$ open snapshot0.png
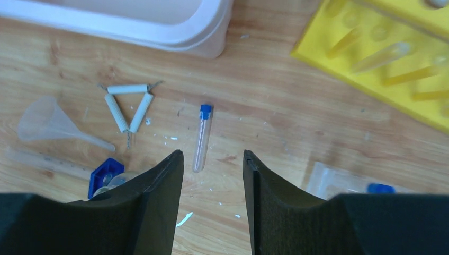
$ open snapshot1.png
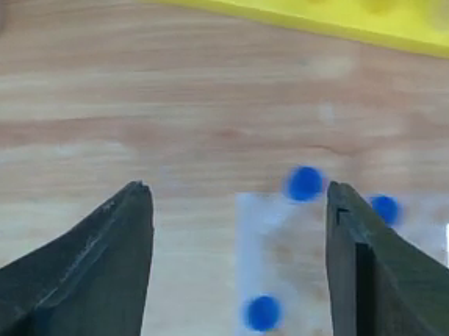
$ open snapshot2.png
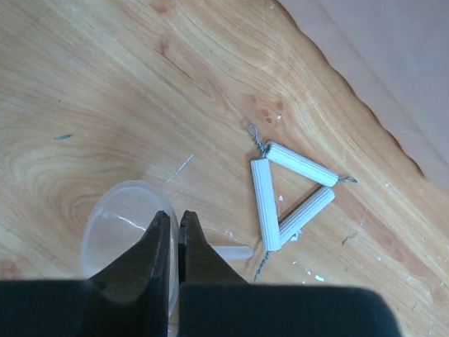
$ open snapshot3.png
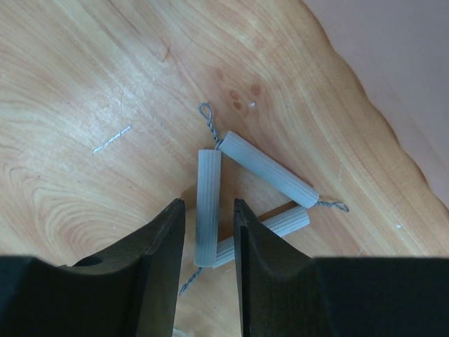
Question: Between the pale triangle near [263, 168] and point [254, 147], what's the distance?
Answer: 11 millimeters

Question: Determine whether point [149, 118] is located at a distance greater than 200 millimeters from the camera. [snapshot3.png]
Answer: no

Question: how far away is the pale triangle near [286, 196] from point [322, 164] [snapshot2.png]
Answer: 33 millimeters

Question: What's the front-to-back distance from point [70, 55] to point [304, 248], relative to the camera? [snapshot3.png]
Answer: 30 millimeters

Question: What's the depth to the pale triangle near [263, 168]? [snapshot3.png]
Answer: 144 millimeters

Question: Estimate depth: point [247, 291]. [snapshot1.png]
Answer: 342 millimeters

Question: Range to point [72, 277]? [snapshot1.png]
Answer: 94 millimeters

